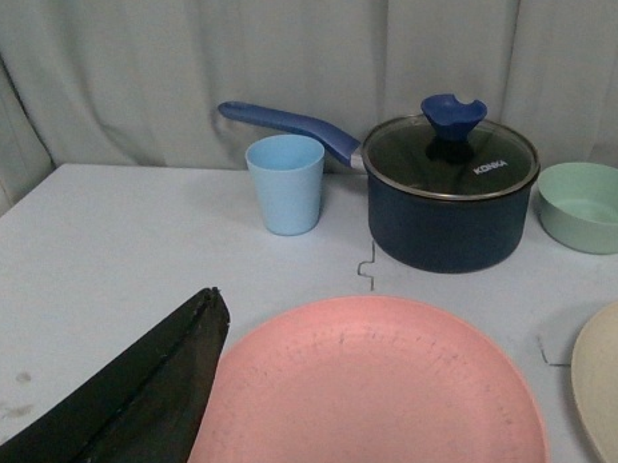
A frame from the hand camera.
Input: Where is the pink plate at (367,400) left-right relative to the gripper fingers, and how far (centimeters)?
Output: left by 1.9
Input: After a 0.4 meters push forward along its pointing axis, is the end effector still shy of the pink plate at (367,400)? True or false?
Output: false
